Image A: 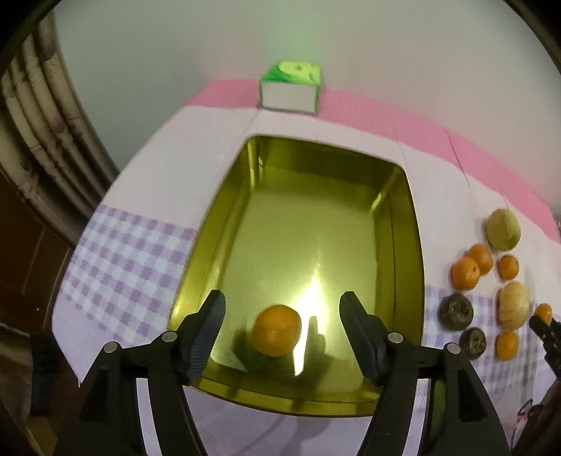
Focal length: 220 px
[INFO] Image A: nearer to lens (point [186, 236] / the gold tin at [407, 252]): The gold tin at [407, 252].
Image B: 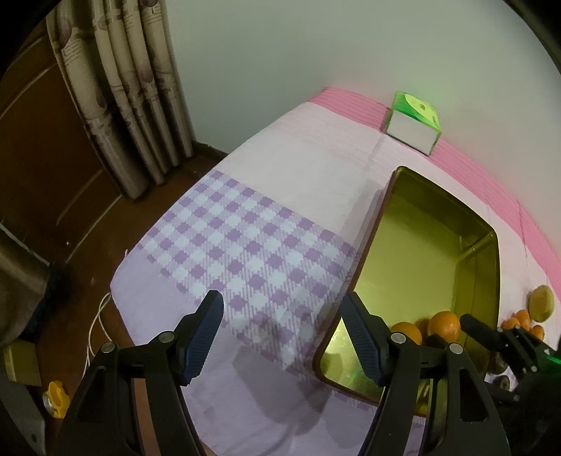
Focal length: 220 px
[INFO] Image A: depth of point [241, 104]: 340 millimeters.
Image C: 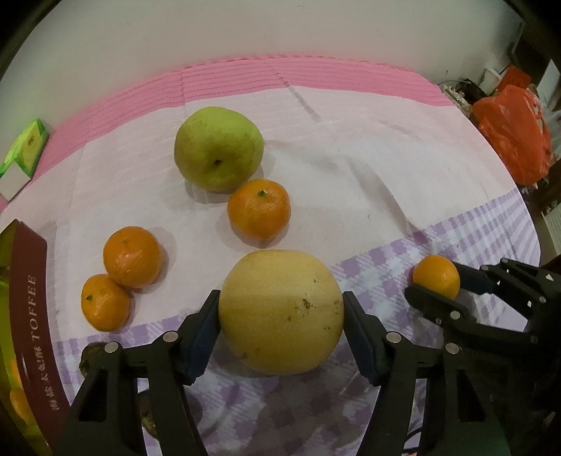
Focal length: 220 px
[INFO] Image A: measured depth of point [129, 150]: 696 millimeters.
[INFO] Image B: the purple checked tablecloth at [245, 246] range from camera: 215 millimeters.
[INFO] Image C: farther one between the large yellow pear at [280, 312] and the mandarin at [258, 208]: The mandarin.
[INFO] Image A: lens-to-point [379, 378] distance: 60 millimeters.
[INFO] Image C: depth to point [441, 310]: 103 millimeters.
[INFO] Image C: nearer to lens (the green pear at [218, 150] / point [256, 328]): Point [256, 328].
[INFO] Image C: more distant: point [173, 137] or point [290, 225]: Point [173, 137].
